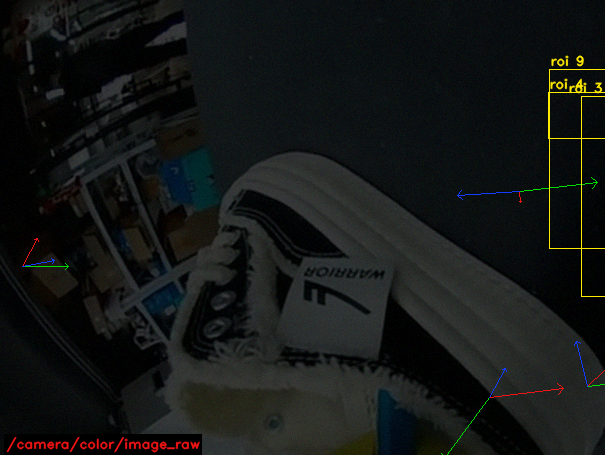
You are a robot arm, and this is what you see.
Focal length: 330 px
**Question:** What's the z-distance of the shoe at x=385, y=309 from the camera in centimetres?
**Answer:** 10.0 cm

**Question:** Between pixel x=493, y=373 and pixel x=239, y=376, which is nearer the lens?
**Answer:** pixel x=493, y=373

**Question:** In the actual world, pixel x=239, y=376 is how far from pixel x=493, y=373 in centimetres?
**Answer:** 7.6 cm

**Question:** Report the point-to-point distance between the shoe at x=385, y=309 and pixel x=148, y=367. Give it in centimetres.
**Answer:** 418.3 cm

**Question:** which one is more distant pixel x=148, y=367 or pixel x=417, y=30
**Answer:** pixel x=148, y=367

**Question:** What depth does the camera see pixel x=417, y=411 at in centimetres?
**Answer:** 7.7 cm

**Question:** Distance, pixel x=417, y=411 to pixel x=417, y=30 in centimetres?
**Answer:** 11.8 cm

